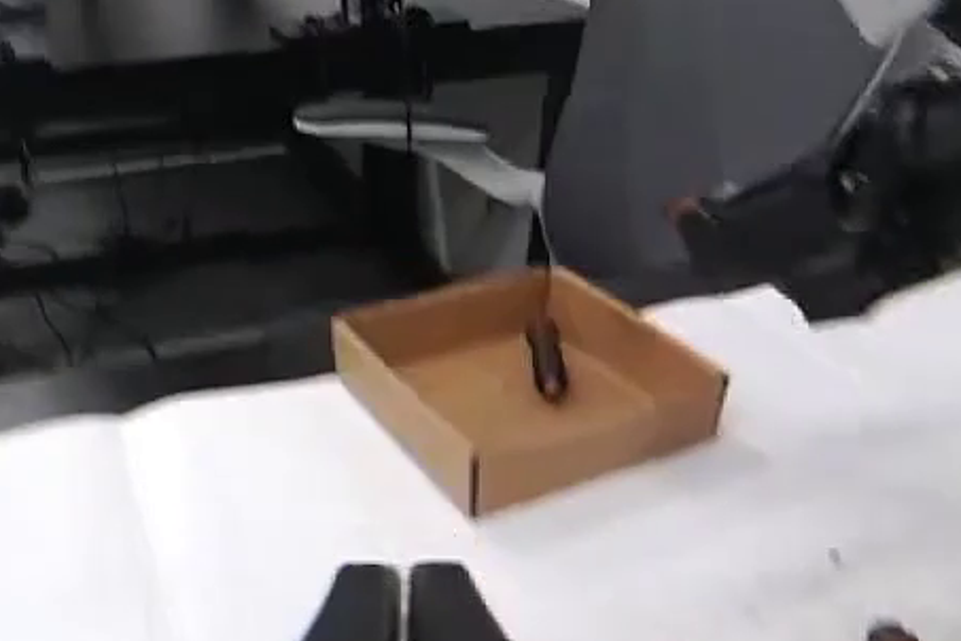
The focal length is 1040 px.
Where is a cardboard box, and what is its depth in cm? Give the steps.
Pixel: (438, 359)
Opposite edges: (381, 423), (664, 333)
Apparent size = sqrt((664 - 381)^2 + (423 - 333)^2) = 297 px
True size: about 16.2 cm
Depth = focal length * true size / apparent size = 1040 * 16.2 / 297 = 56.7 cm
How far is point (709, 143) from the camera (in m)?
1.066
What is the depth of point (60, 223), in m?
2.666
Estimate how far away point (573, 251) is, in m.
1.290
